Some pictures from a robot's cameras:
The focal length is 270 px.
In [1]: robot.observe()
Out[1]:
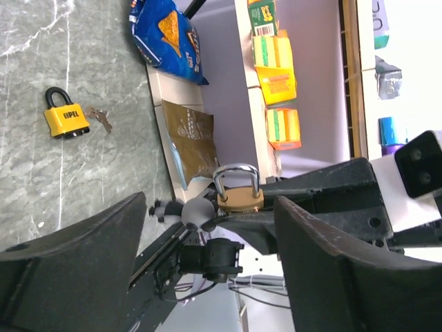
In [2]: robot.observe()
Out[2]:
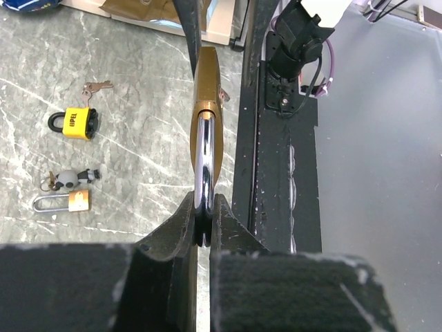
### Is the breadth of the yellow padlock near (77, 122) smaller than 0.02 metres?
No

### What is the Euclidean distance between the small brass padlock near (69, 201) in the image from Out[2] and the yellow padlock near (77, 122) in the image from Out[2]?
0.118 metres

